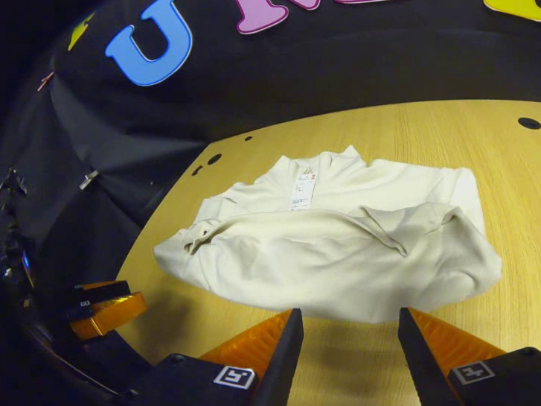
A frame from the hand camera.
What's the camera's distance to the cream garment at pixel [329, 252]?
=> Along the camera's viewing axis, the cream garment at pixel [329, 252] is 28.5 cm out.
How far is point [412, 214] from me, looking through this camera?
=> Point [412, 214] sits 25.4 cm from the camera.
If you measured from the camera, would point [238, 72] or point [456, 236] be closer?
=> Out of point [238, 72] and point [456, 236], closest to the camera is point [456, 236].
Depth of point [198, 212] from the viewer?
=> From the lens, point [198, 212] is about 52.9 cm away.
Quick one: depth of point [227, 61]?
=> From the viewpoint of this photo, point [227, 61] is 49.4 cm away.
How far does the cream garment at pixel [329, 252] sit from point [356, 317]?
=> In the real scene, point [356, 317] and the cream garment at pixel [329, 252] are separated by 9.9 cm, point to point.
